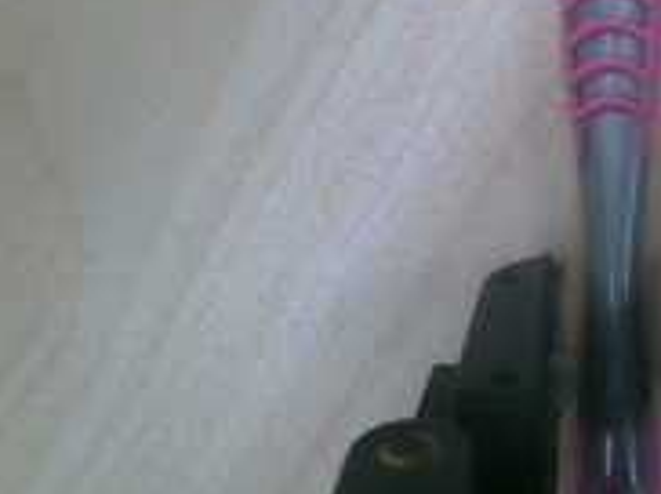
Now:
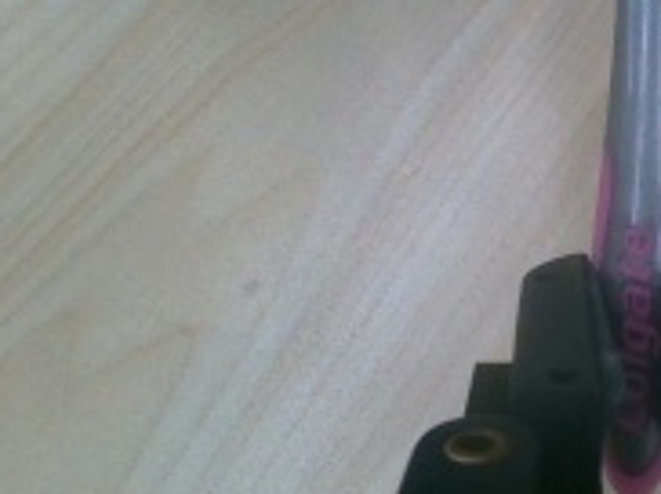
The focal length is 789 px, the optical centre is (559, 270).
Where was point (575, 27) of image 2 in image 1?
out of view
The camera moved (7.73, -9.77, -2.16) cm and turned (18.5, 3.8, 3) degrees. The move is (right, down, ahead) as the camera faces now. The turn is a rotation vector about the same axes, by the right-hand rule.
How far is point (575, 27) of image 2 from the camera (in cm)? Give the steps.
In image 1: out of view, so can't triangulate
Depth by eye ≈ 18.3 cm
